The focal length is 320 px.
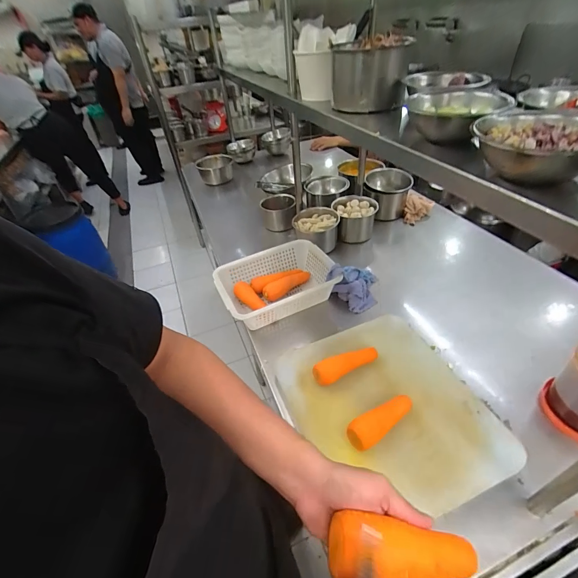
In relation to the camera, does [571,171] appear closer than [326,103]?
Yes

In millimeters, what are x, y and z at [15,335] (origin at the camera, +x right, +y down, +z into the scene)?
(-167, 28, 196)

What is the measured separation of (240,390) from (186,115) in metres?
2.229

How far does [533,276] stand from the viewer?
3.327 feet

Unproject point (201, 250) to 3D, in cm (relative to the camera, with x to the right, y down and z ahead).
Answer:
(-70.3, -30.9, 259.8)

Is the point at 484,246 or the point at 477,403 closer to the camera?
the point at 477,403

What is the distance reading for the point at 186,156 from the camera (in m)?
2.221

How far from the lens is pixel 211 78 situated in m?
1.795

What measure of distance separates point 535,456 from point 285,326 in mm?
578

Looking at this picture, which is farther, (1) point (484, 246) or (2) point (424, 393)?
(1) point (484, 246)

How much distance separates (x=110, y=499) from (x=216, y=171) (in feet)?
4.752

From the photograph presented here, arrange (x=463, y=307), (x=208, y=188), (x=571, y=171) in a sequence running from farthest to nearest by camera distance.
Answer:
(x=208, y=188), (x=463, y=307), (x=571, y=171)

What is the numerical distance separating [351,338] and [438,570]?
19.85 inches

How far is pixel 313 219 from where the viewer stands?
42.47 inches

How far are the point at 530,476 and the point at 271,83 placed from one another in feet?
4.130

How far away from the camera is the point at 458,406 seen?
0.619m

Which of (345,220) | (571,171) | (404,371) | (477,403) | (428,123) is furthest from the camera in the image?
(345,220)

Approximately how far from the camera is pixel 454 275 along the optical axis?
905mm

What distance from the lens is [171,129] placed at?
1.916m

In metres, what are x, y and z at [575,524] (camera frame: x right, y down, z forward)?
(0.445, 0.365, 0.500)

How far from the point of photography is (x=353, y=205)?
1.132m

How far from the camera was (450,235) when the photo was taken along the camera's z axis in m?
1.169

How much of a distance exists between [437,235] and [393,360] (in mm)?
678
